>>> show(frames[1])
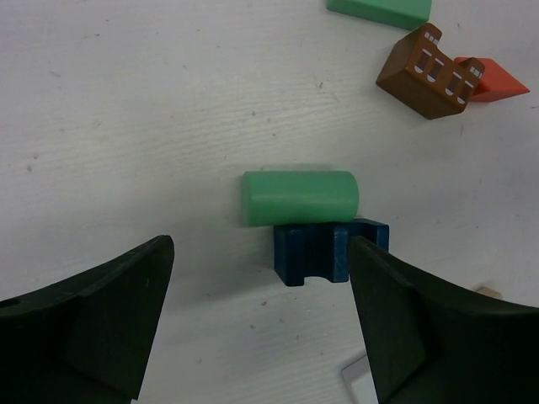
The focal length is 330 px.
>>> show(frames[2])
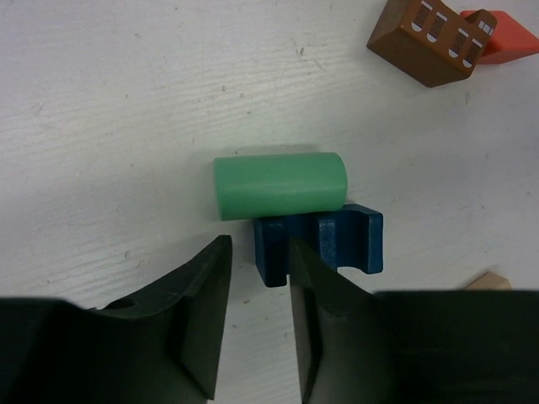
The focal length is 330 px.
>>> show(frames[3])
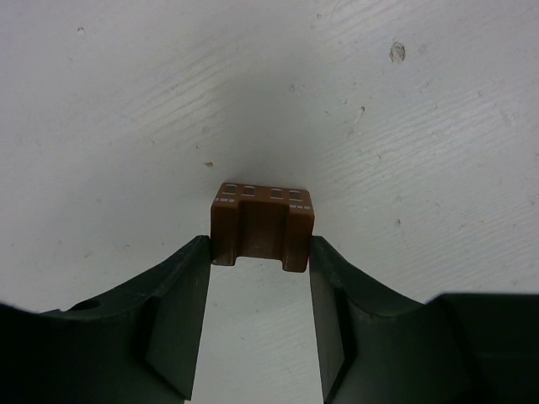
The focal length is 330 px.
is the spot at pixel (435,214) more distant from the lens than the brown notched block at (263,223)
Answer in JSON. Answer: {"value": true}
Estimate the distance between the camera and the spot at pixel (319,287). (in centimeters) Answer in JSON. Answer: {"value_cm": 10.5}
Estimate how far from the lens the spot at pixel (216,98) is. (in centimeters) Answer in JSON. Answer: {"value_cm": 15.3}
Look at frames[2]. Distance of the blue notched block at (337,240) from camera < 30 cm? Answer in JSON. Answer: {"value": true}
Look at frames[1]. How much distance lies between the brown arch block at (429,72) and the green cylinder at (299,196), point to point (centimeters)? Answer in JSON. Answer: {"value_cm": 9.7}
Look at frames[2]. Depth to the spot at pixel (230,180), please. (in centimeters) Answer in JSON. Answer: {"value_cm": 14.1}
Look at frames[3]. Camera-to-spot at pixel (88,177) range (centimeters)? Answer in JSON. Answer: {"value_cm": 16.9}
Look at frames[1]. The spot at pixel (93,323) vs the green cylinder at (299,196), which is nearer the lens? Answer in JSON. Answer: {"value": "spot at pixel (93,323)"}
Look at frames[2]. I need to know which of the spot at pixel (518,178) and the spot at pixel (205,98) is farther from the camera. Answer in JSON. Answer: {"value": "spot at pixel (518,178)"}
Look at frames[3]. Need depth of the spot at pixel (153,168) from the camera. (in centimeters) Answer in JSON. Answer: {"value_cm": 16.7}
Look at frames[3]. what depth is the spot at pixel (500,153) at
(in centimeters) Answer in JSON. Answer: {"value_cm": 16.4}
